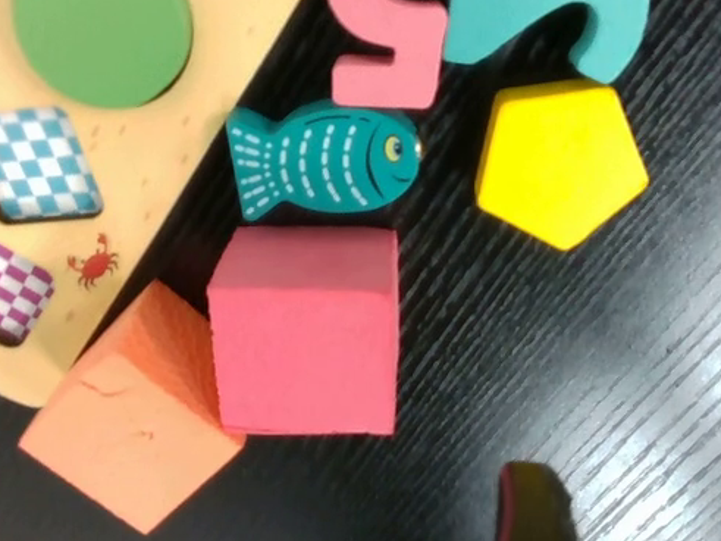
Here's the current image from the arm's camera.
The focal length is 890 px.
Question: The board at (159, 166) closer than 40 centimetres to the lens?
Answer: Yes

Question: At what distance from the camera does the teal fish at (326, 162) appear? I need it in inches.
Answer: The distance between the lens and the teal fish at (326, 162) is 7 inches.

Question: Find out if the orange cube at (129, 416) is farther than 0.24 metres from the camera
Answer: No

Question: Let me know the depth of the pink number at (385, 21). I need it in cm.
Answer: In camera coordinates, the pink number at (385, 21) has a depth of 18 centimetres.

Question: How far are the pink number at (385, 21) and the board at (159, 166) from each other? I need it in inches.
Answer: The pink number at (385, 21) and the board at (159, 166) are 2 inches apart.

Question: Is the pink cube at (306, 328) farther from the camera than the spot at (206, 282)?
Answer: No

